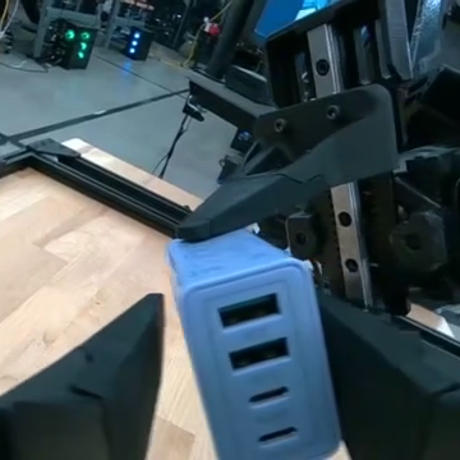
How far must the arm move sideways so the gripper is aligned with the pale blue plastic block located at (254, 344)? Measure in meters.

Right: 0.002 m

